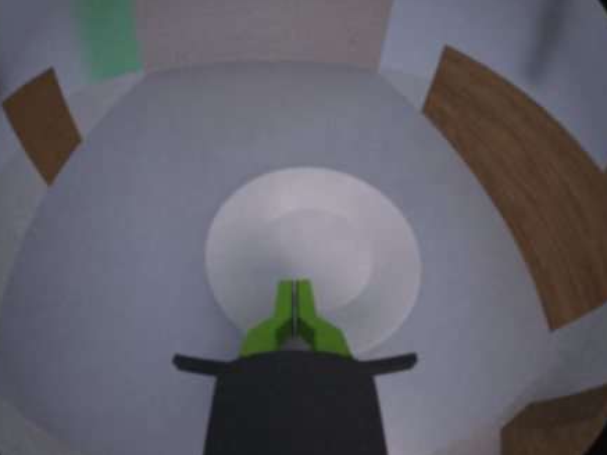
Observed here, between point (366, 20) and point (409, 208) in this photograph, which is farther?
point (366, 20)

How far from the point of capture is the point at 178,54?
1.415 ft

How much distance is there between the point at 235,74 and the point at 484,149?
2.085ft

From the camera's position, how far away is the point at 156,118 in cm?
29.4

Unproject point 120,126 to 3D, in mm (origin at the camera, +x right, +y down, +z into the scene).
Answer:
(-305, -166, 279)

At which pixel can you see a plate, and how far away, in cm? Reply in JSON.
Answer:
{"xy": [316, 246], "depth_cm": 18.8}

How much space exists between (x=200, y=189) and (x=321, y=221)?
12.3 centimetres

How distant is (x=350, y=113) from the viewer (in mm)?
342

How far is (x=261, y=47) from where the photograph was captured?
1.539ft

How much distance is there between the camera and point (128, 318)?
0.441 ft

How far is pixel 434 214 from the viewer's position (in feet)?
0.76

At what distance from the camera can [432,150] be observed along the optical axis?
310mm

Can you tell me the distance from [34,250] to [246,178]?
282mm

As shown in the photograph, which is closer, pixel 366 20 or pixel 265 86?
pixel 265 86

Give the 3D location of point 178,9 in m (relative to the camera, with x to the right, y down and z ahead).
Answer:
(-0.296, -0.528, 0.327)

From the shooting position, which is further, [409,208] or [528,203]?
[528,203]

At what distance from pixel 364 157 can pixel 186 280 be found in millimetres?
236

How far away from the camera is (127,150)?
244mm
